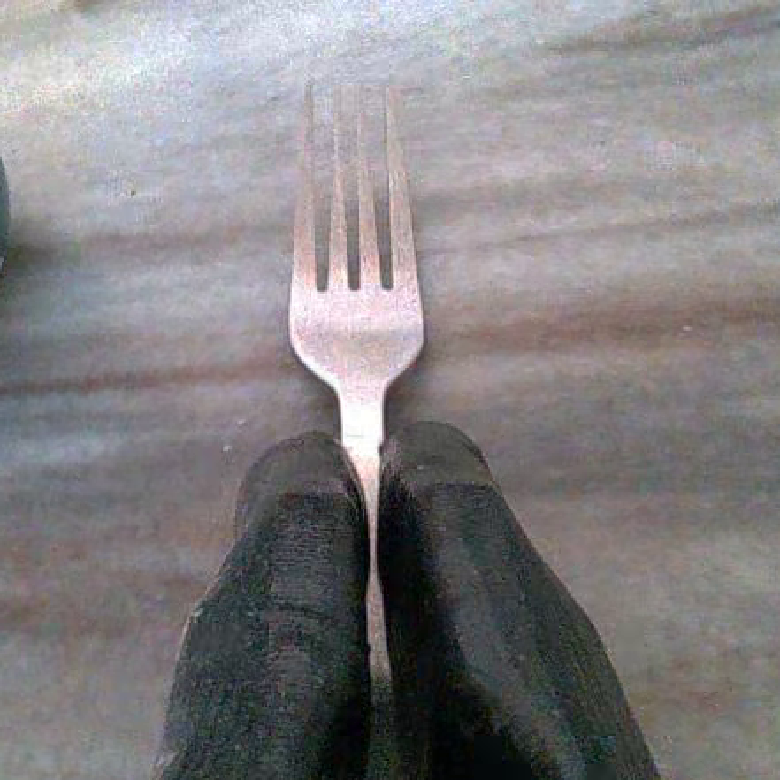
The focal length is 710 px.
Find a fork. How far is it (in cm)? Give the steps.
Pixel: (358, 336)
Endpoints: (290, 327), (423, 327)
Size in the image = 423 − 290 = 133 px
True size ≈ 2.3 cm
Distance = focal length × true size ÷ size in the image = 710 × 2.3 ÷ 133 = 12.3 cm
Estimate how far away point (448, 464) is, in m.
0.089
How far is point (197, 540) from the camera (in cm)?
11.1
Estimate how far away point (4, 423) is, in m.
0.133
